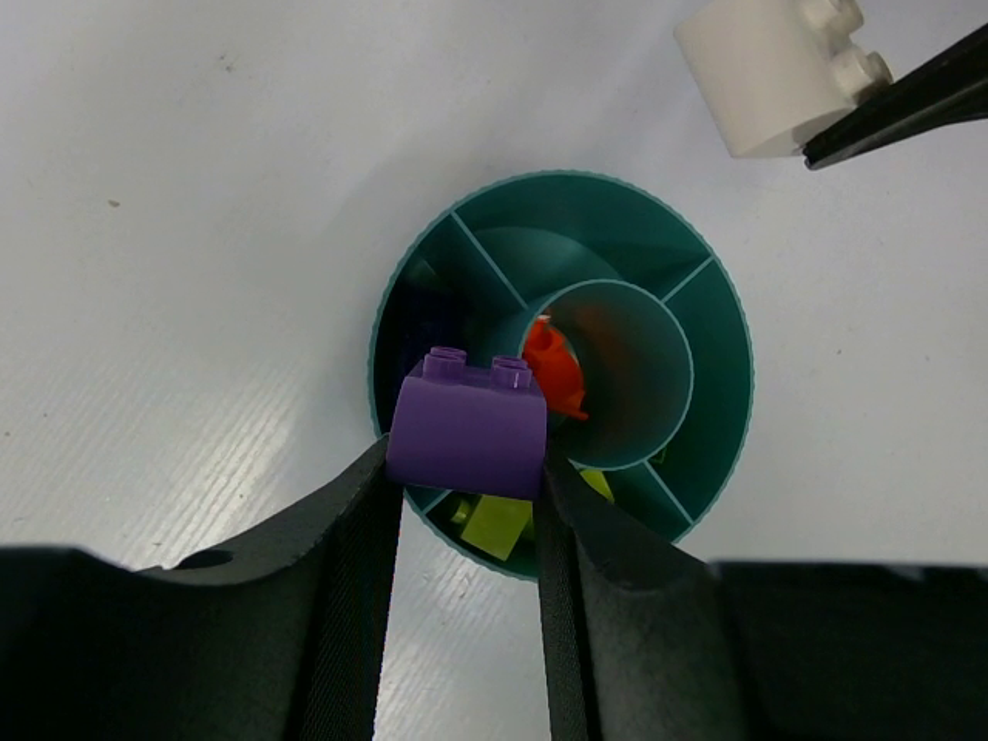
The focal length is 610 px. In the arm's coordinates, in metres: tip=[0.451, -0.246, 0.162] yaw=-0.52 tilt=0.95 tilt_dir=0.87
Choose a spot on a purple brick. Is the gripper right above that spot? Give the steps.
Purple brick: at (468, 428)
Going straight down, the gripper lands at: (467, 446)
Gap right in the image ≈ -0.004 m
Gap up in the image ≈ 0.006 m
Image right, in the arm's axes = (cos(yaw), sin(yaw)) = (cos(-0.52), sin(-0.52)) = (0.868, -0.497)
Image up, in the arm's axes = (-sin(yaw), cos(yaw)) = (0.497, 0.868)
Move = gap right × image right + gap up × image up = -0.004 × (0.868, -0.497) + 0.006 × (0.497, 0.868) = (0.000, 0.007) m
Target = tip + move = (0.451, -0.246) + (0.000, 0.007) = (0.451, -0.239) m
Length of the move = √(0.000² + 0.007²) = 0.007 m
Lined up (within 0.02 m)? 0.007 < 0.02, so yes
